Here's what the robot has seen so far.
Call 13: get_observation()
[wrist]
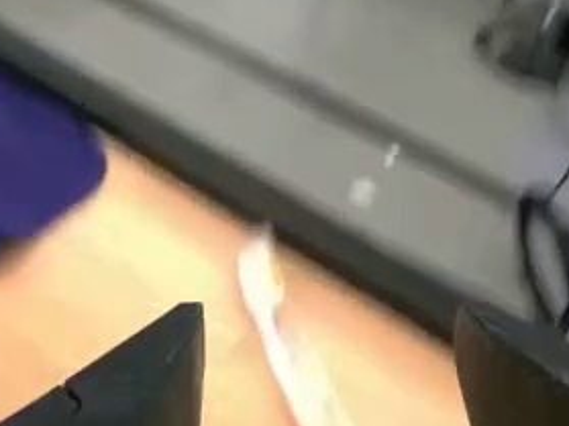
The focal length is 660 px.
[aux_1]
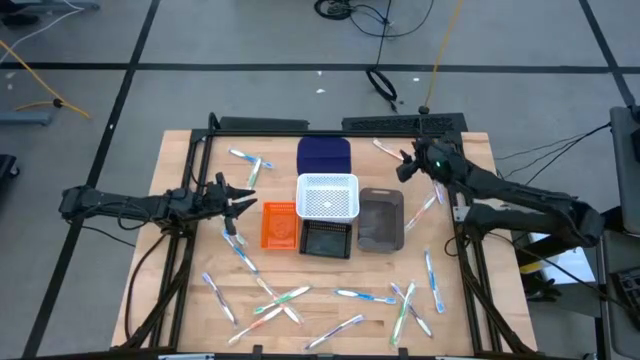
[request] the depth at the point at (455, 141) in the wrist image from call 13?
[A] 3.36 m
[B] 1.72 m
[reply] [B] 1.72 m
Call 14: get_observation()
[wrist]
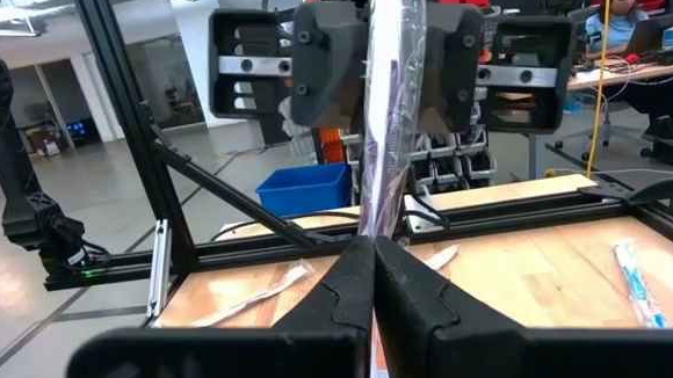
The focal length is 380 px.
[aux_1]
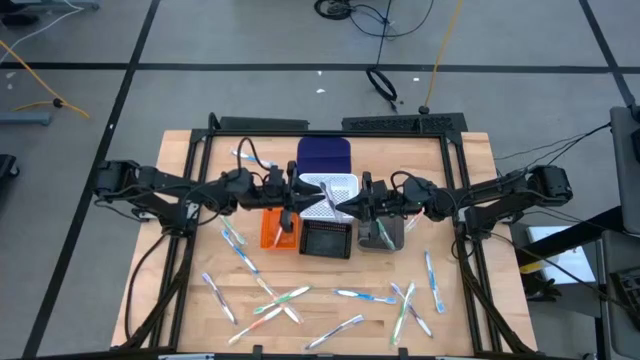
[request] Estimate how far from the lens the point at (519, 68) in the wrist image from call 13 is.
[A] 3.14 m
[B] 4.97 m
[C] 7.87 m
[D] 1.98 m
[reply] [D] 1.98 m
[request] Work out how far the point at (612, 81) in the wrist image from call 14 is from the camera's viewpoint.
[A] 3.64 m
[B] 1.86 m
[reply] [B] 1.86 m
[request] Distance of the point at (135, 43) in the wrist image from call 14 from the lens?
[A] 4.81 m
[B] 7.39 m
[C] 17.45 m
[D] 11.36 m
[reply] [A] 4.81 m
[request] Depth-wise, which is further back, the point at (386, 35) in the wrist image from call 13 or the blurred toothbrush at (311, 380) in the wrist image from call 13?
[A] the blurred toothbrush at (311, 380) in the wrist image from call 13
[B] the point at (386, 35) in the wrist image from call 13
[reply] [B] the point at (386, 35) in the wrist image from call 13
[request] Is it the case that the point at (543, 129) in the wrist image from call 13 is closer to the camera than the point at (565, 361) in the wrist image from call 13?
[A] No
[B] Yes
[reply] [A] No
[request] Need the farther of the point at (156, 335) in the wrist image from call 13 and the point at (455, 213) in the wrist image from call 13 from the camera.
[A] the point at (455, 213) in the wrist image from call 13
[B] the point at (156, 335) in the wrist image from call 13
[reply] [A] the point at (455, 213) in the wrist image from call 13
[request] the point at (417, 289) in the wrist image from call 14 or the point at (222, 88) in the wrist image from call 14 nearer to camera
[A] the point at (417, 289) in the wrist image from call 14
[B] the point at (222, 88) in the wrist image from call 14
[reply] [A] the point at (417, 289) in the wrist image from call 14
